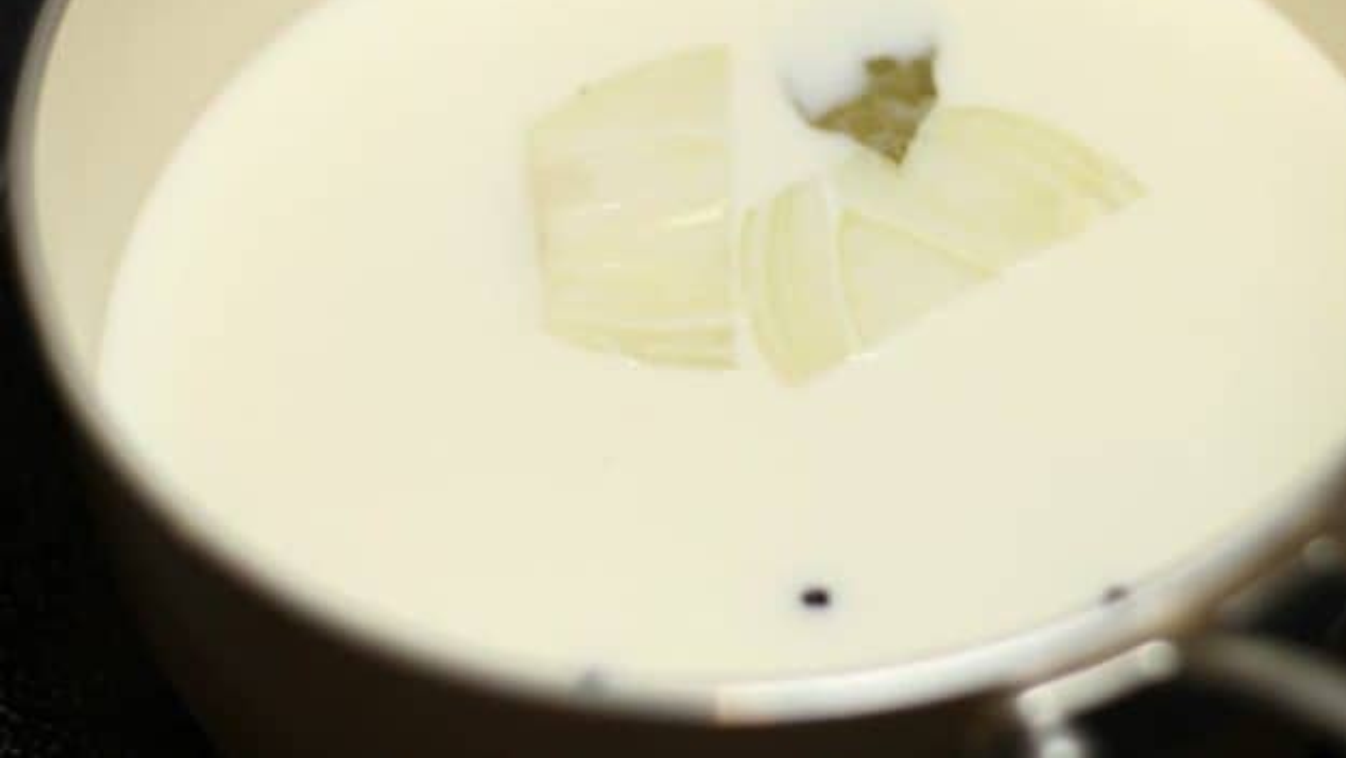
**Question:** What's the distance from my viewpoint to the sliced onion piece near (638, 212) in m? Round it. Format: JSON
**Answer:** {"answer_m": 0.46}

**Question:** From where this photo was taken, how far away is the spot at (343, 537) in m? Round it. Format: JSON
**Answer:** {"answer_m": 0.43}

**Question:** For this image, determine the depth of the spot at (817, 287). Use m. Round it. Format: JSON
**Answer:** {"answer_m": 0.45}

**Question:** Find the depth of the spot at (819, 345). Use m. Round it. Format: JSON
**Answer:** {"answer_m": 0.44}

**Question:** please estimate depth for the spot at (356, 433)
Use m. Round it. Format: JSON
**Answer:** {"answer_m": 0.44}

